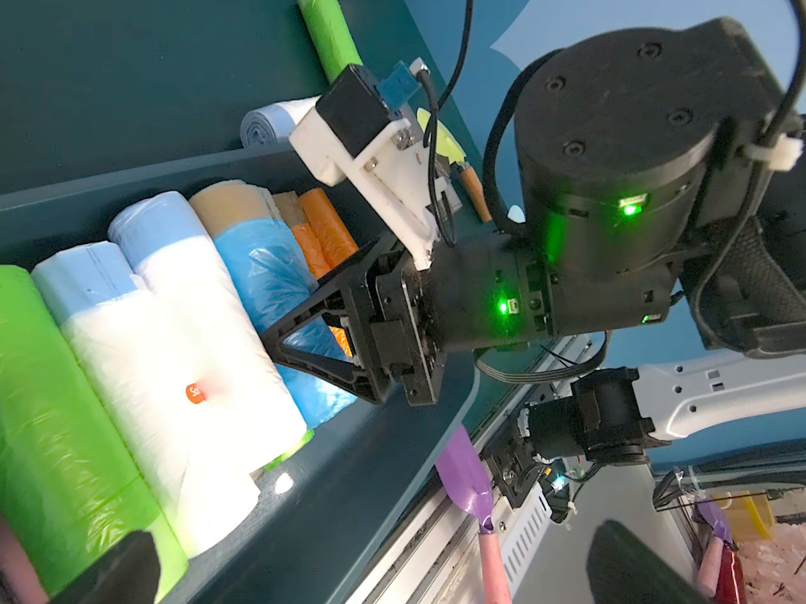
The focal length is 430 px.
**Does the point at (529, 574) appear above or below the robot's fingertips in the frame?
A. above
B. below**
B.

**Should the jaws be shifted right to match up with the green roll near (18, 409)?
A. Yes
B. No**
B.

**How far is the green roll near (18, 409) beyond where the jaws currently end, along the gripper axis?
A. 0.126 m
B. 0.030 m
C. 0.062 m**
C.

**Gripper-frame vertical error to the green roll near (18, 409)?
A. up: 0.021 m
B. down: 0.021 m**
B.

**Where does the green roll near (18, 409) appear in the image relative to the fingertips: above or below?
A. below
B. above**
B.

